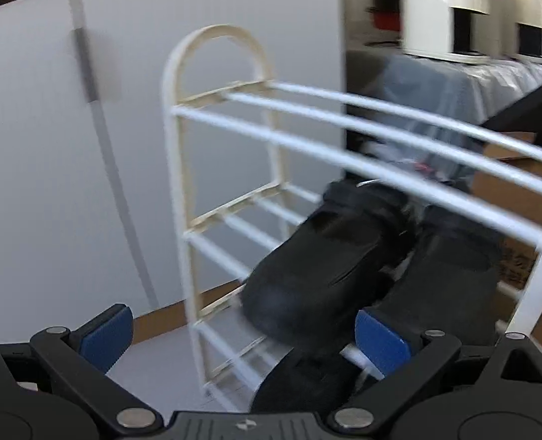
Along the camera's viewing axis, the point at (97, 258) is 63.5 cm out.
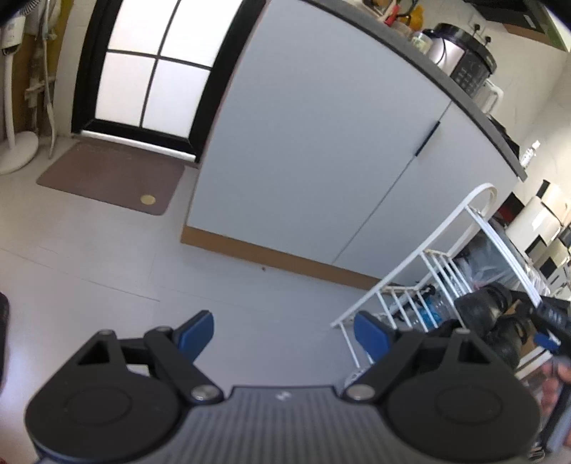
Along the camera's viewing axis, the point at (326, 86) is 47.5 cm out.
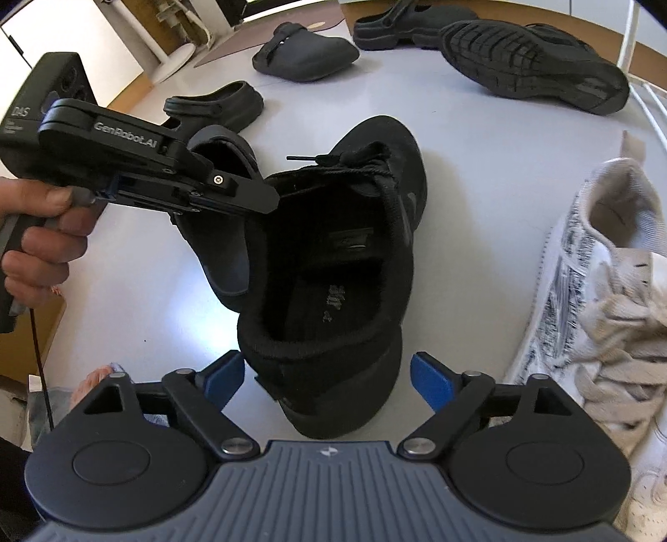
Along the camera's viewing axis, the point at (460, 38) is 28.4 cm out.
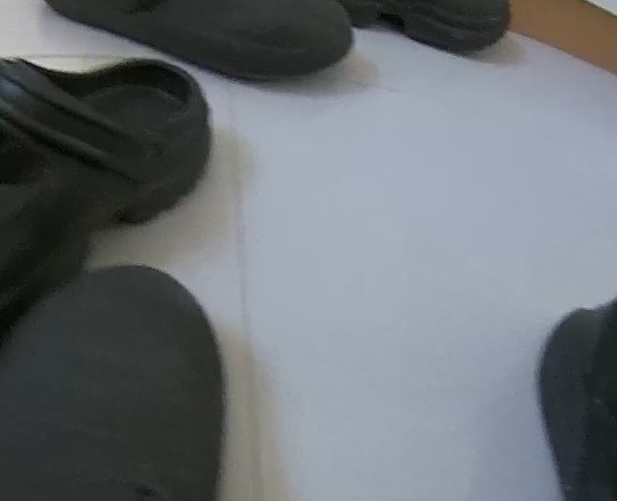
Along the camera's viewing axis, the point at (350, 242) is 39.2 cm out.
